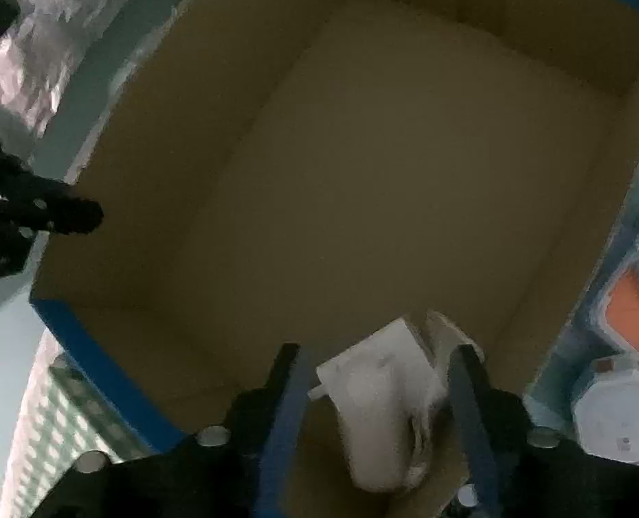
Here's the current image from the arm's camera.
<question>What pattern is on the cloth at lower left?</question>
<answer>Green and white checks</answer>
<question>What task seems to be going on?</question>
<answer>Moving a white item at a cardboard box</answer>
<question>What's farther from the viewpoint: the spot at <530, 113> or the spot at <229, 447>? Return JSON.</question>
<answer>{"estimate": "spot at <530, 113>"}</answer>
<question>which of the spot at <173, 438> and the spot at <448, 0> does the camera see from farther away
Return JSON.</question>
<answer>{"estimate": "spot at <448, 0>"}</answer>
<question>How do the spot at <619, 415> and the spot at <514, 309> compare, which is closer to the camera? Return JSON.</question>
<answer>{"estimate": "spot at <619, 415>"}</answer>
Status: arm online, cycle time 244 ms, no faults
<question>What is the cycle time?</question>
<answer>The cycle time is 244 ms.</answer>
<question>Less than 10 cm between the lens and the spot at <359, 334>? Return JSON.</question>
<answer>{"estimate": false}</answer>
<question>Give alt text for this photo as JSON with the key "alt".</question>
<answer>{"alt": "Gripper jaws around a white object over an open cardboard box with a blue edge"}</answer>
